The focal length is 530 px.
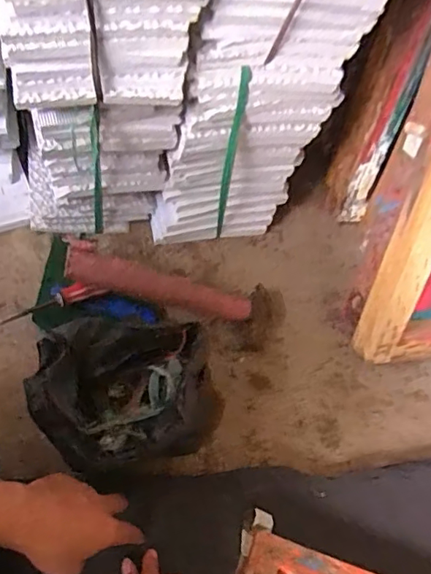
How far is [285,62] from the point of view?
565 mm

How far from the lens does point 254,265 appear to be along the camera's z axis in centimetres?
75.4

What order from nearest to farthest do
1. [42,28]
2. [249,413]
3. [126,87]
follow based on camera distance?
[42,28]
[126,87]
[249,413]

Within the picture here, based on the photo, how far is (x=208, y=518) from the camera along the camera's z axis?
1.811 ft

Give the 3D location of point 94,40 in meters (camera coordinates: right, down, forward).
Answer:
(-0.107, -0.197, 0.478)

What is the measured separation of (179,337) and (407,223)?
0.258m

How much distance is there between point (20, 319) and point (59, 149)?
0.202 m

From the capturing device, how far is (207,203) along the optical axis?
700mm

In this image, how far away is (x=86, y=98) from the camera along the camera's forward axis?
51.9 centimetres

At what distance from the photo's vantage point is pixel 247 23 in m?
0.522

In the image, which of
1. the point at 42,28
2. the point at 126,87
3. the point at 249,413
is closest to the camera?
the point at 42,28

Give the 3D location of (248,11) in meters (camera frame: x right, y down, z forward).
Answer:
(0.018, -0.221, 0.511)

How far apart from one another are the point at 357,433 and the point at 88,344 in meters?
0.351

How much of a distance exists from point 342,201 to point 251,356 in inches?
9.45

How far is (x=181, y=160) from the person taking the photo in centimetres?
63.9

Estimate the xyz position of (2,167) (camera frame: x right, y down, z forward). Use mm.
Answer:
(-282, -149, 692)

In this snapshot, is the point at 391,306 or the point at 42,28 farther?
the point at 391,306

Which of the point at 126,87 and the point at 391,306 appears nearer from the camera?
the point at 126,87

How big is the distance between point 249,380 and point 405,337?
19.0 cm

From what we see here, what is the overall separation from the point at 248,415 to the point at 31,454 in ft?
0.870

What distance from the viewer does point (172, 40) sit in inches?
19.68

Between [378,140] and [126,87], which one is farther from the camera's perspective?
[378,140]

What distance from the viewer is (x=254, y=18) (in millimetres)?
519
